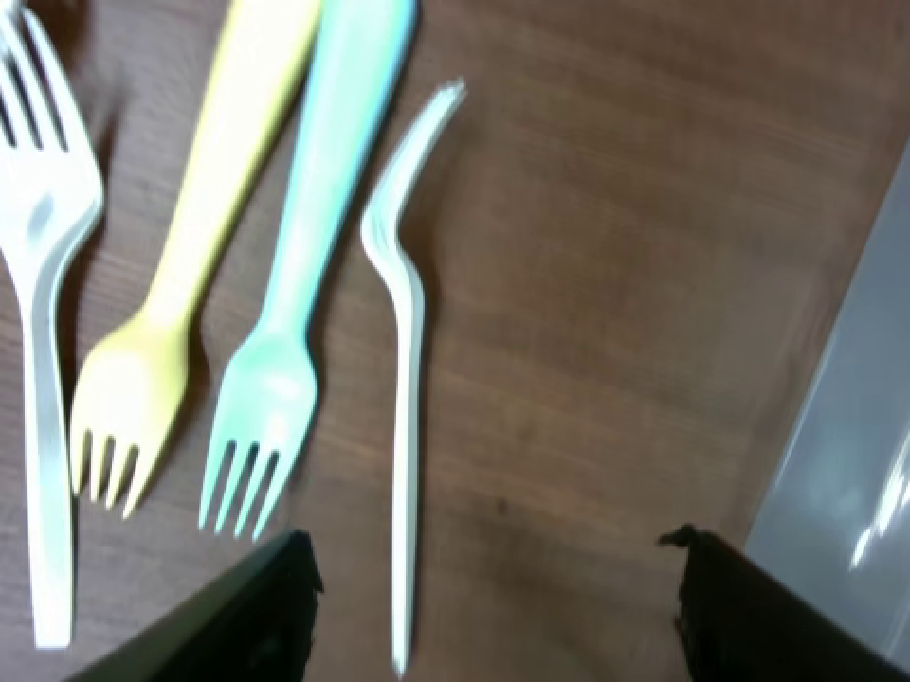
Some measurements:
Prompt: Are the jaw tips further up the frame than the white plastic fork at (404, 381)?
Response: No.

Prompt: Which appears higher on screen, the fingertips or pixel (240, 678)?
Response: The fingertips.

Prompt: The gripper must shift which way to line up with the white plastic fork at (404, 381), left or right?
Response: Left.

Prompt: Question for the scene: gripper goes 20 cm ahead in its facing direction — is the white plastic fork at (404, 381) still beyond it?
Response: No.

